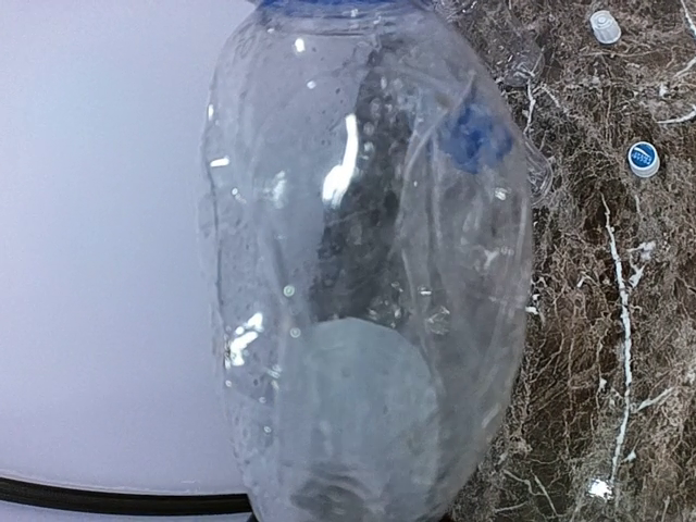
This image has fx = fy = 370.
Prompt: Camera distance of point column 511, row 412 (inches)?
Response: 12.5 inches

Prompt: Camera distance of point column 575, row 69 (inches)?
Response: 12.9 inches

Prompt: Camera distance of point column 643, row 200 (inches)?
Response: 10.0 inches

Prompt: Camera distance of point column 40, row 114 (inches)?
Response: 15.9 inches

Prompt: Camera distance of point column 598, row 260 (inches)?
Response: 11.2 inches

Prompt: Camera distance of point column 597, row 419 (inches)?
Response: 9.8 inches

